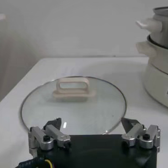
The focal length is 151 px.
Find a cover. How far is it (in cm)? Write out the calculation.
Pixel: (74, 105)
Edge pixels: (20, 105), (127, 105)
Span in the image = 127 − 20 = 107 px
Real span ≈ 28.9 cm
Depth = focal length × real span / span in the image = 151 × 28.9 / 107 = 40.8 cm
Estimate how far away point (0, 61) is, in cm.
78.8
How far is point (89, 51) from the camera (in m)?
0.72
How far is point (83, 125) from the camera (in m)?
0.34
